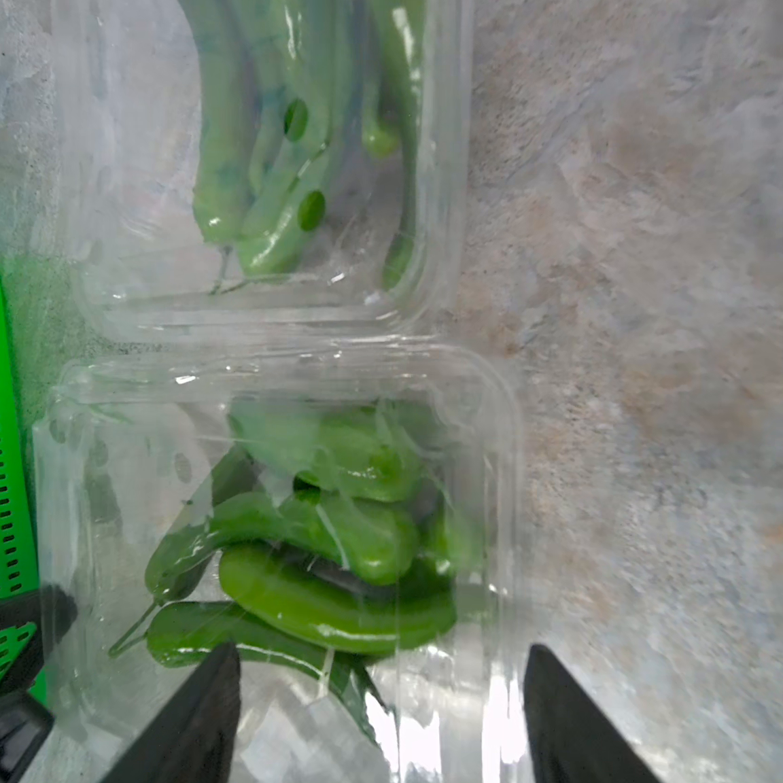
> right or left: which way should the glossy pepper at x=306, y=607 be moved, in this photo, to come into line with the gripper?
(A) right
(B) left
(A)
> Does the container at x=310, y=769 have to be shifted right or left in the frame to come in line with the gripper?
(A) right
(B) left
(A)
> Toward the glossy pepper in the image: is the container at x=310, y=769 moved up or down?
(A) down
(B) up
(B)
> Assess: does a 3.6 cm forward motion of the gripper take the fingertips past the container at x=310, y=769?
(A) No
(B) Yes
(A)
